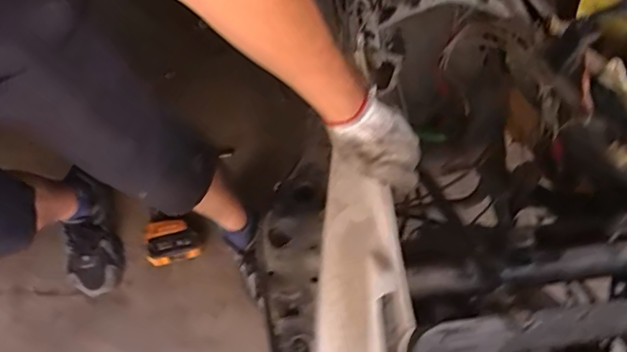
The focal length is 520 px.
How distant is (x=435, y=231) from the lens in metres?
0.771

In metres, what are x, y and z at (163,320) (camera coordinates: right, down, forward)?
(-0.332, 0.321, 1.159)

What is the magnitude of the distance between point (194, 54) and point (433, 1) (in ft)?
2.346

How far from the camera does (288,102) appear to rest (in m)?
1.304

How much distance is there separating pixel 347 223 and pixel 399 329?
0.139 meters

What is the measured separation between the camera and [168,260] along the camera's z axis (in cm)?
113.3

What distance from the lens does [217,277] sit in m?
1.165

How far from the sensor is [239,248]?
1.002 m

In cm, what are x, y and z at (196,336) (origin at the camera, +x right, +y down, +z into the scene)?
(-25.3, 34.8, 113.5)

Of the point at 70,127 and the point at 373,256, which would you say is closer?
the point at 373,256

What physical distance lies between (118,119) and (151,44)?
2.409 feet

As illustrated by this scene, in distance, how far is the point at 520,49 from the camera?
2.539 feet

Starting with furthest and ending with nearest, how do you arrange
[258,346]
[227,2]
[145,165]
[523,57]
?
[258,346], [523,57], [145,165], [227,2]

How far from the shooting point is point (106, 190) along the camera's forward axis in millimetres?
1212

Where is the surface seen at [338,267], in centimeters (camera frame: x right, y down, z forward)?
(2.4, 9.0, 51.2)

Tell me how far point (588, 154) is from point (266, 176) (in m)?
0.761

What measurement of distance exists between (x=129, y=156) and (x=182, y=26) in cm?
77.0

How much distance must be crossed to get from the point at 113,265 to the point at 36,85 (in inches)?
27.01

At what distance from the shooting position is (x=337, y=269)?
0.512m

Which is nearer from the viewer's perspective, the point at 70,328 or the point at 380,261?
the point at 380,261

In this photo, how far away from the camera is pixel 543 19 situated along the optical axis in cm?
78.6

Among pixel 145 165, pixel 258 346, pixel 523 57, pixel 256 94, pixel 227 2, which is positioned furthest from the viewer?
pixel 256 94

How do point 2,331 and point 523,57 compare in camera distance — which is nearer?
point 523,57
